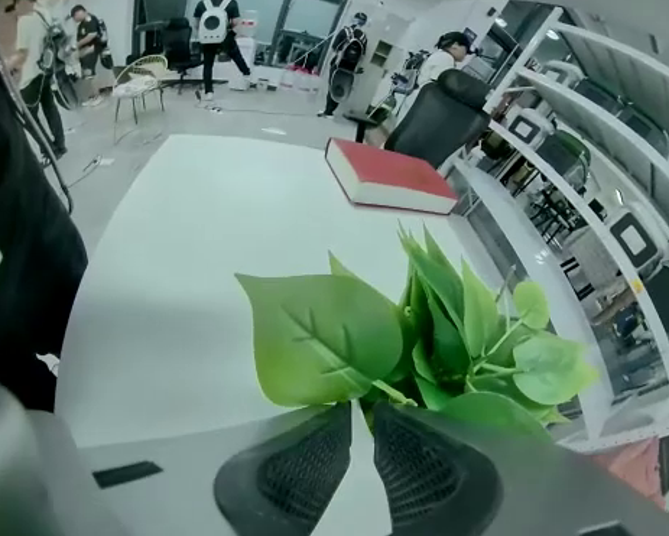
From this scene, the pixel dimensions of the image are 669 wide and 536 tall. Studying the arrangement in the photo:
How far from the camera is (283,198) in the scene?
34.2 centimetres

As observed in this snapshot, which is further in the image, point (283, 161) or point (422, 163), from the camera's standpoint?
point (422, 163)

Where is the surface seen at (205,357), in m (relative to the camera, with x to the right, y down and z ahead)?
(-0.118, 0.077, 0.174)

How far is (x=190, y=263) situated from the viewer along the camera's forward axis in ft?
0.745

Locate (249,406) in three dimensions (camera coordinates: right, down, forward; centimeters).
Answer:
(-7.5, 11.5, 15.8)

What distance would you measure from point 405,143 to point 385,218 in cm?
116.1

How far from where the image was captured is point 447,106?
3.341 ft

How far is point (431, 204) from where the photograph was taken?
17.30 inches

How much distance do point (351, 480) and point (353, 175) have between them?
420 millimetres

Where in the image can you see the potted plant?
(435, 334)

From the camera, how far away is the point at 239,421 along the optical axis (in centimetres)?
14.9

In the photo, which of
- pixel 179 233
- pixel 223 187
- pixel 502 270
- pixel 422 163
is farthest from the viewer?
pixel 502 270

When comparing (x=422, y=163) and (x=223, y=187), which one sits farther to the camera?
(x=422, y=163)

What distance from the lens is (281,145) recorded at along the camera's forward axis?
0.454 m

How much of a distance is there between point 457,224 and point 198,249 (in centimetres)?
207.2

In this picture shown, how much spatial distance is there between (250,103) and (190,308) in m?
3.383

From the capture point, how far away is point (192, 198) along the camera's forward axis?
0.289 m

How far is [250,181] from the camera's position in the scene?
0.348 metres
